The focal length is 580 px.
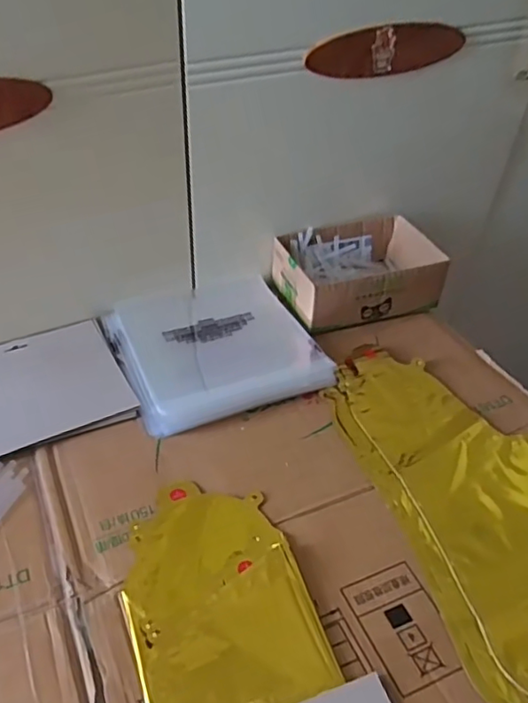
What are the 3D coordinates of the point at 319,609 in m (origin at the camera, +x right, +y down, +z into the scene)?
(0.045, 0.213, 0.469)

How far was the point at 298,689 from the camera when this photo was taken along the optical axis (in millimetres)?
417

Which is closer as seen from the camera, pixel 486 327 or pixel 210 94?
pixel 210 94

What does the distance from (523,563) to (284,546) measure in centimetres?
20.7

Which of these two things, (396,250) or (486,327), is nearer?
(396,250)

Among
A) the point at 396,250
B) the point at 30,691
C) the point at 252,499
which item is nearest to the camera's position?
the point at 30,691

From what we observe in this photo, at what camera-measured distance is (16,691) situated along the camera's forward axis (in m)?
0.40

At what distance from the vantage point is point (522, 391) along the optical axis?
2.197ft

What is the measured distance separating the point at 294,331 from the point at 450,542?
0.30 metres

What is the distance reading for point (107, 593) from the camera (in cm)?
46.3

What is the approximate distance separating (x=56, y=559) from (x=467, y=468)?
0.40m

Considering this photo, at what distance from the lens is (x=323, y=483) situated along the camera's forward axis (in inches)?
22.12

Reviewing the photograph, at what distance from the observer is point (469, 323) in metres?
1.41

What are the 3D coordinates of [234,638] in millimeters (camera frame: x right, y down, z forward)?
(-23, 225, 438)

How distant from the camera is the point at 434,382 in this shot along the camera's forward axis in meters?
0.67

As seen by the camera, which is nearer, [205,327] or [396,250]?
[205,327]

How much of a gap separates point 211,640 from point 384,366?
1.193 feet

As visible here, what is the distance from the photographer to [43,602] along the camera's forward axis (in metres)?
0.45

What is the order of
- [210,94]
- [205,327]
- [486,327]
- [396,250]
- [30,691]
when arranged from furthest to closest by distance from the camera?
[486,327], [396,250], [205,327], [210,94], [30,691]

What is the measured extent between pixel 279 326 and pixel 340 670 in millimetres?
395

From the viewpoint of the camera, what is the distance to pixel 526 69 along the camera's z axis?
74.8 cm

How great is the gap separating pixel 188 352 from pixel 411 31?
42.3 cm

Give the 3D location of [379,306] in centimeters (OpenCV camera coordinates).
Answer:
(14.1, -5.4, 73.4)
